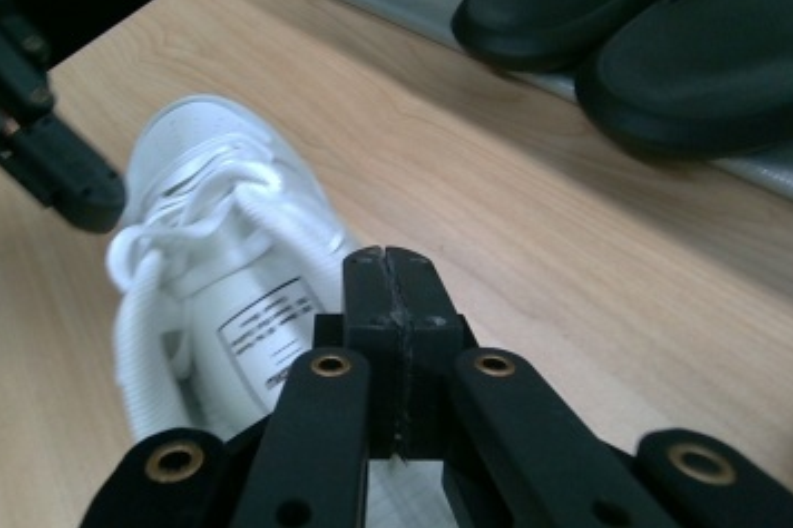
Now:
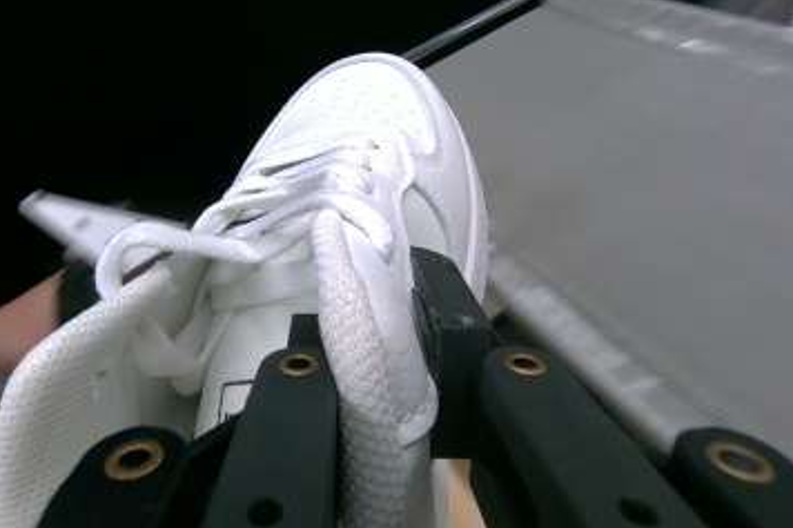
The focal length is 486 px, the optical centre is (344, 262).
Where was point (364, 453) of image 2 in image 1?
moved
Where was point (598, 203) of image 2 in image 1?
out of view
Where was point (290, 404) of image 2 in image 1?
on the gripper
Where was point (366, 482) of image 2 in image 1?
moved
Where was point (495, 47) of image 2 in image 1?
out of view
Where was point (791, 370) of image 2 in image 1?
out of view
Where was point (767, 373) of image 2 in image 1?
out of view
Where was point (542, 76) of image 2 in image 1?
out of view
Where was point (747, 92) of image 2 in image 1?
out of view
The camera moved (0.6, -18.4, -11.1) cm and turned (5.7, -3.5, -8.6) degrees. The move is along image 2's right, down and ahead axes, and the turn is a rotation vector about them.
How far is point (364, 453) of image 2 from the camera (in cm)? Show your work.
Match in image 1: it moved, so can't triangulate
Estimated depth ≈ 6.9 cm
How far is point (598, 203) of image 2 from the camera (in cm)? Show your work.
Match in image 1: out of view, so can't triangulate
Estimated depth ≈ 46.5 cm
